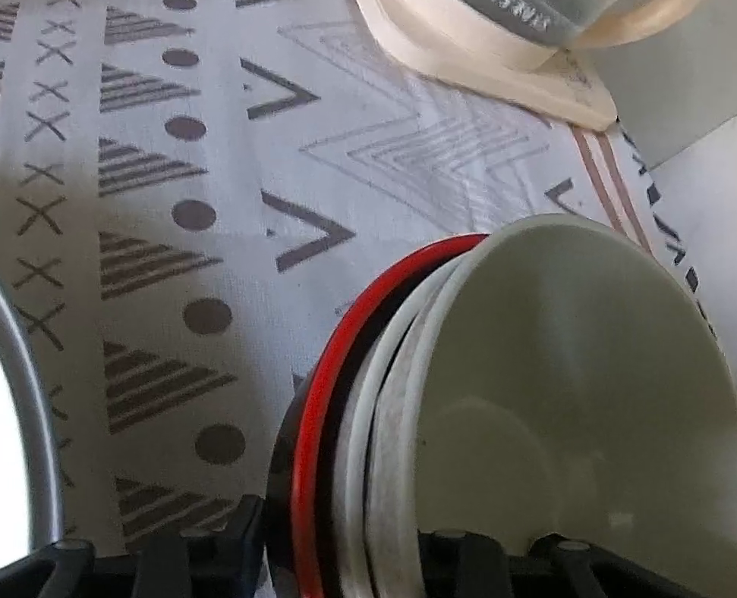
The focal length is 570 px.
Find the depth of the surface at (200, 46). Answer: 10.2in or so.
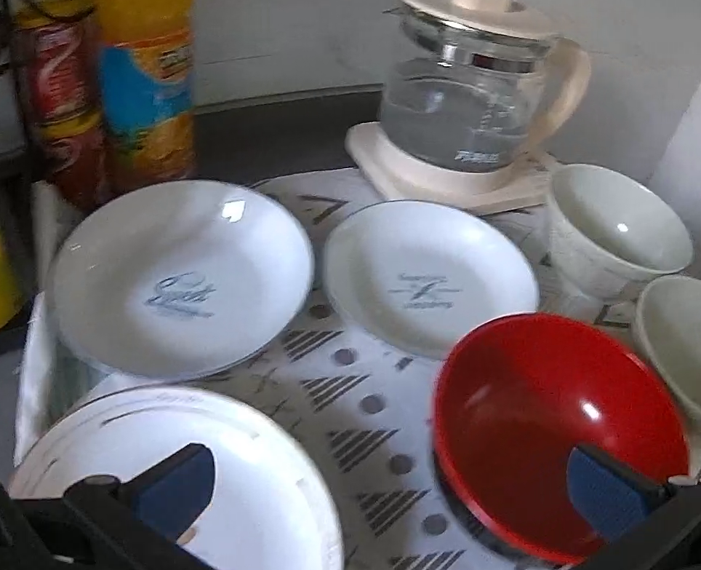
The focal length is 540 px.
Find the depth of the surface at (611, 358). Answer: 13.2in or so.
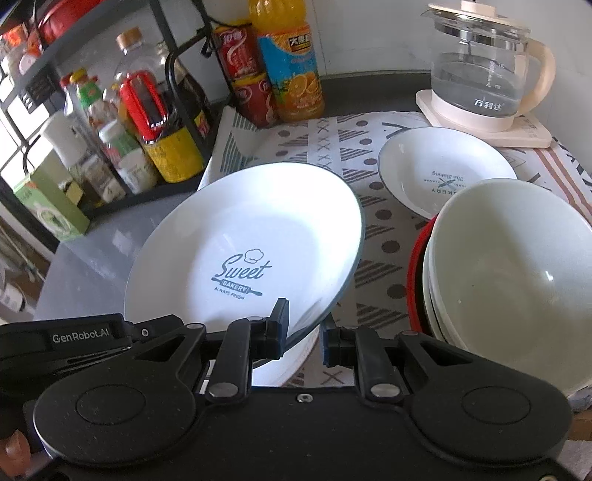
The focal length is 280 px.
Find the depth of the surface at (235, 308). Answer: 7.2in or so.
